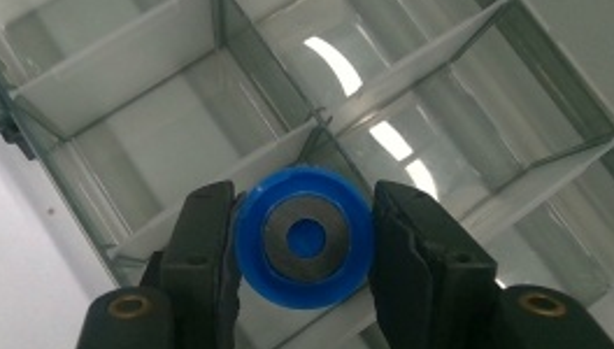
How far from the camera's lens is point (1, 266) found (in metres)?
0.15

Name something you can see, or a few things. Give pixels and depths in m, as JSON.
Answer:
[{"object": "small round blue wheel", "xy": [303, 238], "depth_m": 0.091}]

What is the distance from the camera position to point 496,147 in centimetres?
18.2

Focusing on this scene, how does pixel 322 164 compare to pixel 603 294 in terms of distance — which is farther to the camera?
pixel 603 294

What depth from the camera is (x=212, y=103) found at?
0.17m

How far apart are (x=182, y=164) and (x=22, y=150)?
0.161ft

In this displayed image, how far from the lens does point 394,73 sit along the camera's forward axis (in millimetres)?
139

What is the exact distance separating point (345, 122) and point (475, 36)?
0.05 metres

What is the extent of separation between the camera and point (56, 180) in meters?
0.12

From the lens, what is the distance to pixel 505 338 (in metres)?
0.07

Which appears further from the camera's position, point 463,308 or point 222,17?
point 222,17

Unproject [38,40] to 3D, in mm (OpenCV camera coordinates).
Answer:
(-92, -46, 167)

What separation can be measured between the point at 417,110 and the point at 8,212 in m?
0.14

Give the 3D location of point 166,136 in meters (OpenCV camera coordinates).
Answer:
(-0.047, -0.013, 0.166)

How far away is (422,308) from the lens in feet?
0.24

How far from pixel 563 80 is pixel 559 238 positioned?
0.06 metres

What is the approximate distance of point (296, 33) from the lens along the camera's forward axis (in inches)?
7.10

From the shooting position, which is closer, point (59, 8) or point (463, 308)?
point (463, 308)
